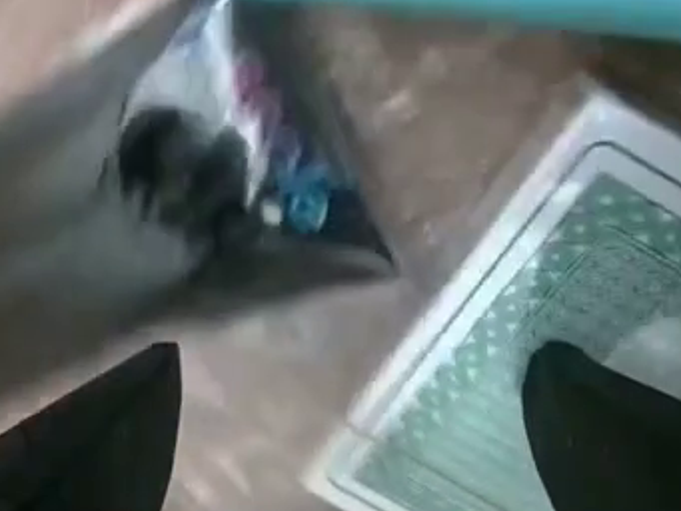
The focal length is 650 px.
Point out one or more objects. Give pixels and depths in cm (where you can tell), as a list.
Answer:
- flat green-patterned packet [636, 282]: 10.3 cm
- small crinkly bag [226, 172]

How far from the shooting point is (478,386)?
11.3cm

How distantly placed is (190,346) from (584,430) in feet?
0.236

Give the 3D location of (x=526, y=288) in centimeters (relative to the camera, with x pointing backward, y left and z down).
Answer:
(-10.6, -3.0, 0.5)

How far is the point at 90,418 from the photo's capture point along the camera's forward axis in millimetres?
73

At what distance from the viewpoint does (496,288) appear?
107mm

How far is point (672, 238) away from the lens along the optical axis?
0.331ft

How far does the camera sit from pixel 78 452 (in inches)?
2.59

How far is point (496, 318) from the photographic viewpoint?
0.109m

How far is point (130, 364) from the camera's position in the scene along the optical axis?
0.092m

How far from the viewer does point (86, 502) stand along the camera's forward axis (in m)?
0.066

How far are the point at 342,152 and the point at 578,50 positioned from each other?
40 millimetres

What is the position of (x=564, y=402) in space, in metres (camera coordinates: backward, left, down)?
(-0.093, -0.031, 0.021)

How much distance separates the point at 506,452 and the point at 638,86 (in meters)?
0.065
